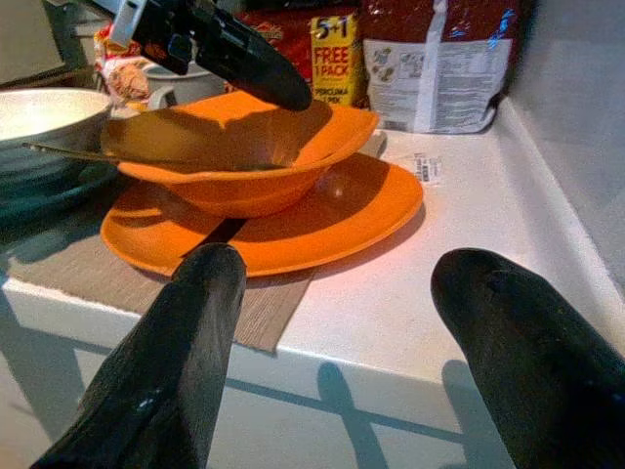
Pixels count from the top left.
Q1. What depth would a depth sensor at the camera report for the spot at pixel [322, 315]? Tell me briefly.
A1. The spot at pixel [322, 315] sits about 210 mm away.

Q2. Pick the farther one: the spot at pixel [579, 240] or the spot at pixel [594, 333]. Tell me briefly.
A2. The spot at pixel [579, 240].

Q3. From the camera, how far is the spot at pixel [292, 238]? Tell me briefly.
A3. Approximately 257 mm.

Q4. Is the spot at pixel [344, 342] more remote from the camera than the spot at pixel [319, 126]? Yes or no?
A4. No

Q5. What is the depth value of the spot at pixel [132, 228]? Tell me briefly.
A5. 269 mm.

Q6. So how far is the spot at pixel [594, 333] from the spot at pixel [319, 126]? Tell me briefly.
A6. ~273 mm

